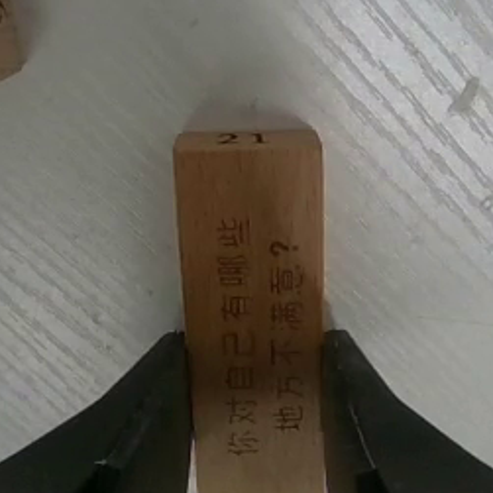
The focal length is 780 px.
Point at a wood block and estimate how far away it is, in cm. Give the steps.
Location: (250, 185)
Endpoints: (186, 330), (322, 325)
Apparent size = √((322 − 186)² + (330 − 325)²) = 136 px
Real size ≈ 2.3 cm
Distance from the camera = focal length × real size ÷ apparent size = 780 × 2.3 ÷ 136 = 13.2 cm
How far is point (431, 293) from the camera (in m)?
0.151
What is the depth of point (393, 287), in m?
0.150
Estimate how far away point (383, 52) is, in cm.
13.4
